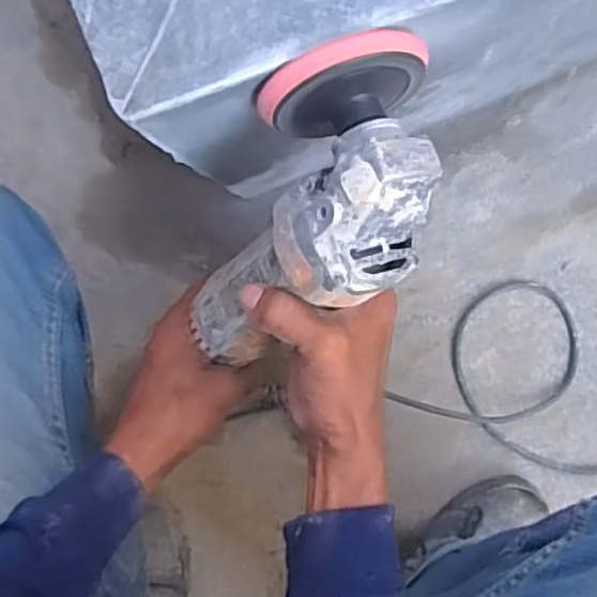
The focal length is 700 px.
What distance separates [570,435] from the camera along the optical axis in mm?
731

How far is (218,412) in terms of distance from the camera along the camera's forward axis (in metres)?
0.503

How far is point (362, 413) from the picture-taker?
41.0 centimetres

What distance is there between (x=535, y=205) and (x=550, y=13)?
1.045 feet

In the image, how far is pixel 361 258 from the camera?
14.54 inches

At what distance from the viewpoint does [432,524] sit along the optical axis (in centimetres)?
72.0

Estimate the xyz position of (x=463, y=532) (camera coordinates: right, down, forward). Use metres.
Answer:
(0.164, 0.220, 0.686)

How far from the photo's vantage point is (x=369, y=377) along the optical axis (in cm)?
41.1

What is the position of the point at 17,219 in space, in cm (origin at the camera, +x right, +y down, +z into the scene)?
(-20.0, -6.2, 55.0)

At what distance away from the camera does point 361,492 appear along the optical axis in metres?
0.413

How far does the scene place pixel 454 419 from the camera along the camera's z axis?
2.394ft

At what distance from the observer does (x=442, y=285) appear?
2.393 ft

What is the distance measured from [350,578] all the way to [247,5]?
306 millimetres

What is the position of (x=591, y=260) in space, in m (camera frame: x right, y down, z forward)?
(0.322, -0.041, 0.721)

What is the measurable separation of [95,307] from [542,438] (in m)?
0.471

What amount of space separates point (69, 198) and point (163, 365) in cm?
31.8
